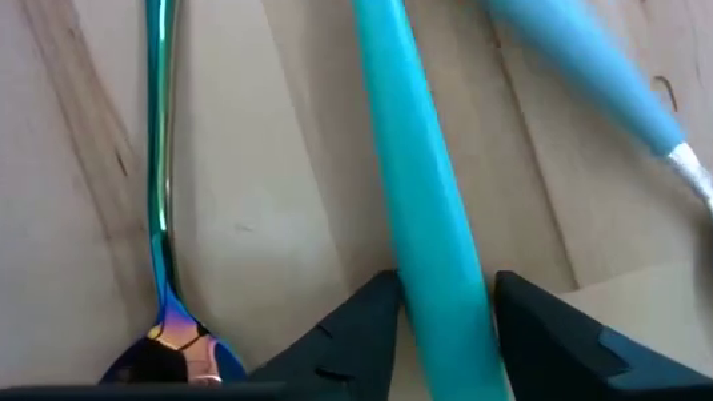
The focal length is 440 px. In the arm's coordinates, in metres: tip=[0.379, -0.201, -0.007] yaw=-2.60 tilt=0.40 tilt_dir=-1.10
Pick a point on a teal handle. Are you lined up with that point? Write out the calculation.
Teal handle: at (443, 319)
Where the gripper would land: (456, 298)
Offset right in the image ≈ -0.005 m
Offset up in the image ≈ -0.001 m
Image right, in the arm's axes = (cos(yaw), sin(yaw)) = (cos(-2.60), sin(-2.60)) = (-0.857, -0.516)
Image up, in the arm's axes = (-sin(yaw), cos(yaw)) = (0.516, -0.857)
Move = offset right · image right + offset up · image up = -0.005 · (-0.857, -0.516) + (-0.001) · (0.516, -0.857) = (0.004, 0.003) m
Goal = tip + move = (0.379, -0.201) + (0.004, 0.003) = (0.383, -0.198) m
Length of the move = √(0.004² + 0.003²) = 0.005 m
Lined up (within 0.02 m)? 0.005 < 0.02, so yes
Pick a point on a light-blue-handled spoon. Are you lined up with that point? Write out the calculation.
Light-blue-handled spoon: at (589, 64)
Where the gripper would land: (456, 298)
Offset right in the image ≈ 0.029 m
Offset up in the image ≈ 0.055 m
Image right, in the arm's axes = (cos(yaw), sin(yaw)) = (cos(-2.60), sin(-2.60)) = (-0.857, -0.516)
Image up, in the arm's axes = (-sin(yaw), cos(yaw)) = (0.516, -0.857)
Move = offset right · image right + offset up · image up = 0.029 · (-0.857, -0.516) + 0.055 · (0.516, -0.857) = (0.004, -0.062) m
Goal = tip + move = (0.379, -0.201) + (0.004, -0.062) = (0.383, -0.263) m
Length of the move = √(0.004² + (-0.062)²) = 0.062 m
Lined up (within 0.02 m)? 0.062 ≥ 0.02, so no
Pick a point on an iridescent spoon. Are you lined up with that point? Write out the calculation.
Iridescent spoon: at (160, 184)
Where the gripper would land: (456, 298)
Offset right in the image ≈ -0.068 m
Offset up in the image ≈ 0.027 m
Image right, in the arm's axes = (cos(yaw), sin(yaw)) = (cos(-2.60), sin(-2.60)) = (-0.857, -0.516)
Image up, in the arm's axes = (-sin(yaw), cos(yaw)) = (0.516, -0.857)
Move = offset right · image right + offset up · image up = -0.068 · (-0.857, -0.516) + 0.027 · (0.516, -0.857) = (0.072, 0.012) m
Goal = tip + move = (0.379, -0.201) + (0.072, 0.012) = (0.451, -0.189) m
Length of the move = √(0.072² + 0.012²) = 0.073 m
Lined up (within 0.02 m)? 0.073 ≥ 0.02, so no
